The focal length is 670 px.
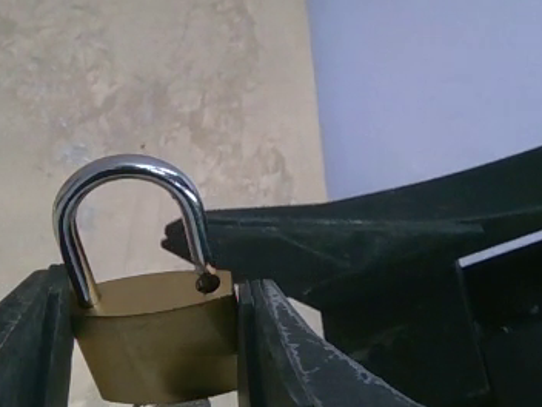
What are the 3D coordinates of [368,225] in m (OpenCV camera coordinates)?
(0.025, 0.006, 0.183)

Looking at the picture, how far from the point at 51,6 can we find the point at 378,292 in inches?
11.24

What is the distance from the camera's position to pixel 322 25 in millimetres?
728

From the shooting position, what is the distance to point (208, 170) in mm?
538

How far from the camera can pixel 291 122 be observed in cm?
65.6

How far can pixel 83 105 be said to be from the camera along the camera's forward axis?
16.24 inches

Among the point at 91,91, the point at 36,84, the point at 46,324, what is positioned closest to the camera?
the point at 46,324

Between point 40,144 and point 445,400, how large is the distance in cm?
28.0

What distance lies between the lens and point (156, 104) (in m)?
0.477

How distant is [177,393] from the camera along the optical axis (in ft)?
0.497

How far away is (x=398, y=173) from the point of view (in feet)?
2.406

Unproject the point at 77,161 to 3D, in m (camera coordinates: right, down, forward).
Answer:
(-0.124, -0.027, 0.411)

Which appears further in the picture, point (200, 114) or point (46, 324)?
point (200, 114)

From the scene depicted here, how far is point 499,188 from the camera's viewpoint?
192 mm

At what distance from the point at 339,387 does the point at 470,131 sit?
0.635 m

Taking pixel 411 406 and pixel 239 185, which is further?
pixel 239 185

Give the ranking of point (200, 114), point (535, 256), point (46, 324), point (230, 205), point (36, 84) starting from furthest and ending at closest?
point (230, 205) → point (200, 114) → point (36, 84) → point (535, 256) → point (46, 324)

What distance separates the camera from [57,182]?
0.396m

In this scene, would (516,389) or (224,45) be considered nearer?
(516,389)

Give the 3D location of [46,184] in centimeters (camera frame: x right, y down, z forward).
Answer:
(-13.6, -1.2, 38.9)

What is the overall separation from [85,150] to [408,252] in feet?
0.915

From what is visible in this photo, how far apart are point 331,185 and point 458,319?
1.888ft

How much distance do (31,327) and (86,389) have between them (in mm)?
347
